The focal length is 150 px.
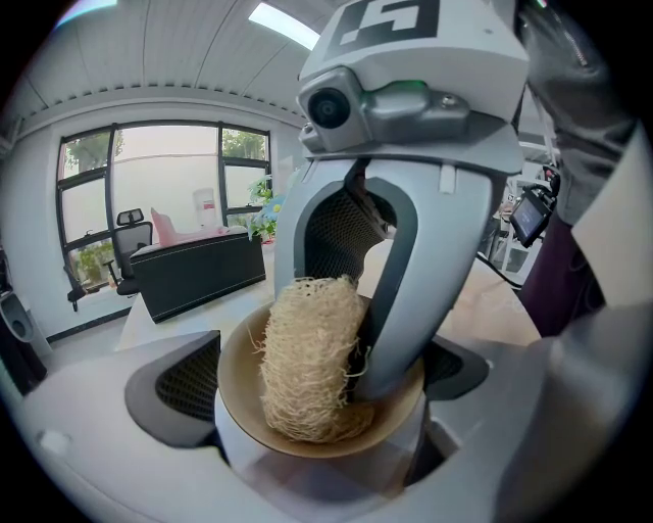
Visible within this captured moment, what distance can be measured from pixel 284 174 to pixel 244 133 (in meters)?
1.11

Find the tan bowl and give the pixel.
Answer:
(234, 383)

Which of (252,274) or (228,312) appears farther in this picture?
(252,274)

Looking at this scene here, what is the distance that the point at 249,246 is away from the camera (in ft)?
0.88

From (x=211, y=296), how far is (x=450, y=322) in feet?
1.14

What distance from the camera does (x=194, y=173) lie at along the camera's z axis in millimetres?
1733

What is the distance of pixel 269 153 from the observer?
2.52 m

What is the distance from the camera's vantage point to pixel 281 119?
2165 millimetres

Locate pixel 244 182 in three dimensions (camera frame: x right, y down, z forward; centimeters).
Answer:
(-135.4, -134.3, 236.3)

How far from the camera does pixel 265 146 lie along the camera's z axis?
2.47 metres

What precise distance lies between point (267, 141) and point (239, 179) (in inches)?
39.04

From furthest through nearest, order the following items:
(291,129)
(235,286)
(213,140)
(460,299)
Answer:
(291,129)
(213,140)
(235,286)
(460,299)

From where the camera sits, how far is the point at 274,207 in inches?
6.97

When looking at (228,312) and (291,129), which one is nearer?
(228,312)

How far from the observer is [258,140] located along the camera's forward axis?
2.34 metres

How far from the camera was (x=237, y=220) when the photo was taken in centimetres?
241.1

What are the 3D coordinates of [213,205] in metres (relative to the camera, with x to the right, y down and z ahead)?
(-1.403, -0.692, 1.700)

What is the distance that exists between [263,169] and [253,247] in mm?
2991
